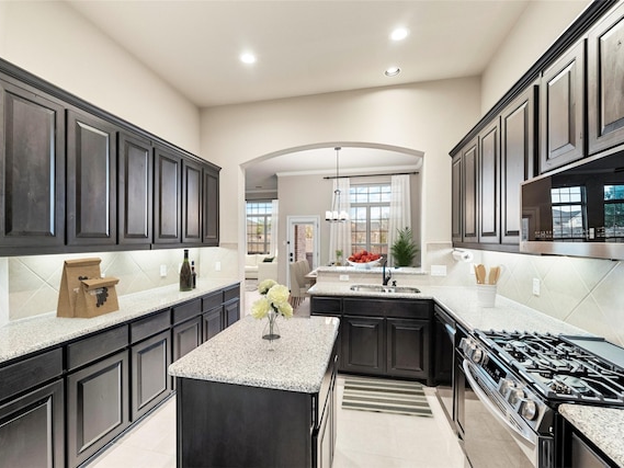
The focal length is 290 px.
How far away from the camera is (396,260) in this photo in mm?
6938

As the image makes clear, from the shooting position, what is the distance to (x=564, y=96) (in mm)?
1613

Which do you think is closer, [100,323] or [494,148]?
[100,323]

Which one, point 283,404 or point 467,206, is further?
point 467,206

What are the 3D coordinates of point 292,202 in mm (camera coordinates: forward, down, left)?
(8201, -887, 568)

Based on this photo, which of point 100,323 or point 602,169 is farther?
point 100,323

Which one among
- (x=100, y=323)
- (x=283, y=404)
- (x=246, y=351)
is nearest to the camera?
(x=283, y=404)

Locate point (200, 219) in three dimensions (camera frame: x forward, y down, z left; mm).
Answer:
(3609, -178, 1398)

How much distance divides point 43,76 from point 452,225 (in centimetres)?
405

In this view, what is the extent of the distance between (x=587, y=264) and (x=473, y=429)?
1.20 metres

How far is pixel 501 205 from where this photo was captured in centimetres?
227

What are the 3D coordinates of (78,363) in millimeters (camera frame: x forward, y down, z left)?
(1767, 803, 1452)

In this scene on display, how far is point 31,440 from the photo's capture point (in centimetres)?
150

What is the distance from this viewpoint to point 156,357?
2447mm

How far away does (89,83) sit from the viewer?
2521mm

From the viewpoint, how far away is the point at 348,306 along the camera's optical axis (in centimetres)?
316

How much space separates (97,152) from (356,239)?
643cm

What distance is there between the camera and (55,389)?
163 cm

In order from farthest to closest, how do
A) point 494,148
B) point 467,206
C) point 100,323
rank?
point 467,206 → point 494,148 → point 100,323

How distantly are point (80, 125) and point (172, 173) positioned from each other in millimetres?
1080

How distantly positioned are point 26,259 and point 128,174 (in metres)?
0.96

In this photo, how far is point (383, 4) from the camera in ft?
7.86

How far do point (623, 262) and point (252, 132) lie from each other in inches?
149
